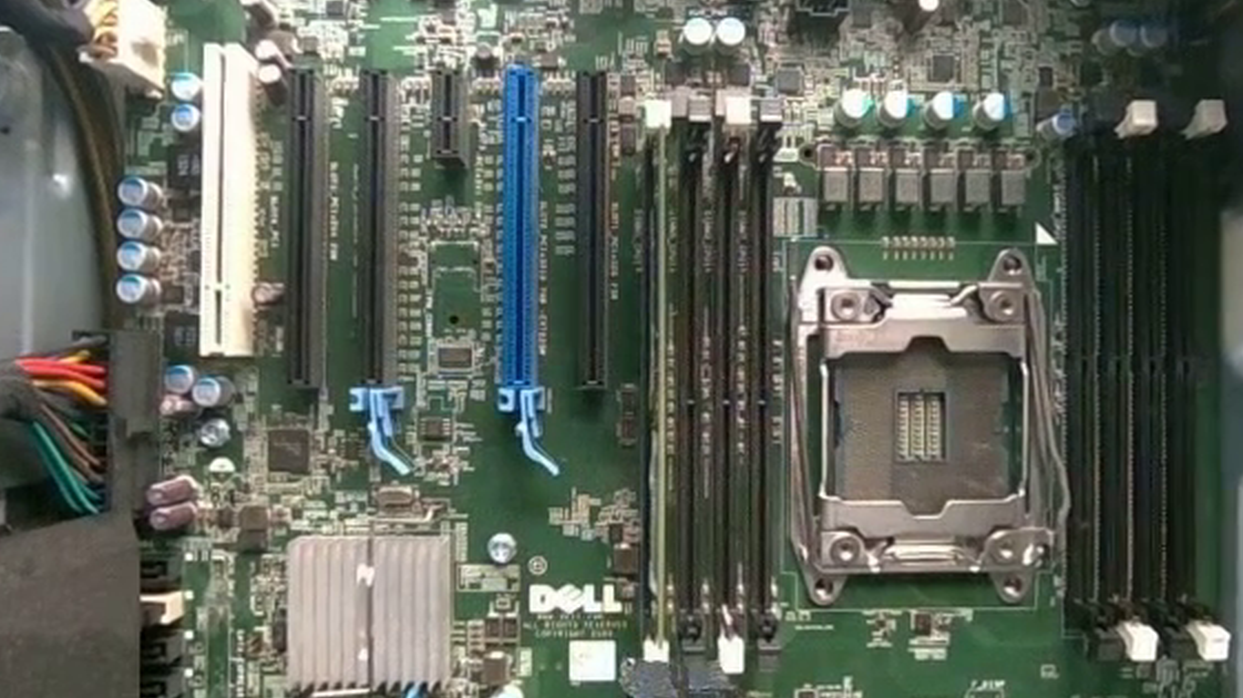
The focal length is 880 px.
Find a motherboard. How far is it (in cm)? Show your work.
Location: (663, 302)
Endpoints: (169, 393), (1203, 373)
Span in the image = √((1203 − 169)² + (393 − 373)²) = 1034 px
Actual span ≈ 30.2 cm
Distance = focal length × actual span ÷ span in the image = 880 × 30.2 ÷ 1034 = 25.7 cm
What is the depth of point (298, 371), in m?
0.244
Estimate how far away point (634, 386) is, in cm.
25.6
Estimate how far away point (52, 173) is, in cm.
23.6
